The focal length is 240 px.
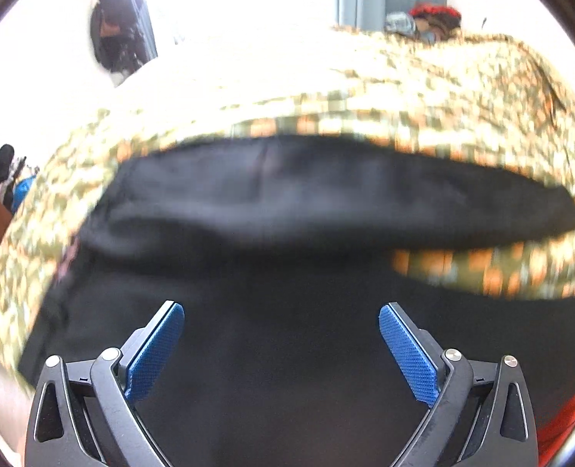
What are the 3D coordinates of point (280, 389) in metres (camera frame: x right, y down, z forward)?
(-0.004, 0.098, 0.127)

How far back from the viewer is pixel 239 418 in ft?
0.38

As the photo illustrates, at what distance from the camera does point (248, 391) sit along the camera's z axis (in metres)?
0.13

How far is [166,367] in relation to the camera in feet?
0.43

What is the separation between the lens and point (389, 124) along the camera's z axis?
32.9cm

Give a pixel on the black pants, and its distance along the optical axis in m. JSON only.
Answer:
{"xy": [283, 220], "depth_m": 0.182}

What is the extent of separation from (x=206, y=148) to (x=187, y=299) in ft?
0.69

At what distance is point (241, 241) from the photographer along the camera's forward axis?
6.96 inches

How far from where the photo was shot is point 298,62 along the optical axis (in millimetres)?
537

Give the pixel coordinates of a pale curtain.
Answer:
(379, 2)

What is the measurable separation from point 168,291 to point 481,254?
0.29m

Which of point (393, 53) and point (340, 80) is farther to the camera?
point (393, 53)

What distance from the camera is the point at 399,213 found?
187 mm

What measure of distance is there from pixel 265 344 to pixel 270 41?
1084 millimetres

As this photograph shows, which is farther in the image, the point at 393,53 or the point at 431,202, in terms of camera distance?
the point at 393,53

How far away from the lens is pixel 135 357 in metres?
0.06

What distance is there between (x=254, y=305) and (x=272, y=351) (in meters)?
0.04

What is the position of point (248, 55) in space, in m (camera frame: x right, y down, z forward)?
(-0.124, -0.597, 0.625)

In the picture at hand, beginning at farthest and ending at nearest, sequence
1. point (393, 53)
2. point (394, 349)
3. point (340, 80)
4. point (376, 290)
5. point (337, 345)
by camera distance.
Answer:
point (393, 53) > point (340, 80) > point (376, 290) > point (337, 345) > point (394, 349)

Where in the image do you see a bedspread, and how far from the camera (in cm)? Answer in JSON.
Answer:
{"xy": [456, 96], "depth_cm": 48.0}
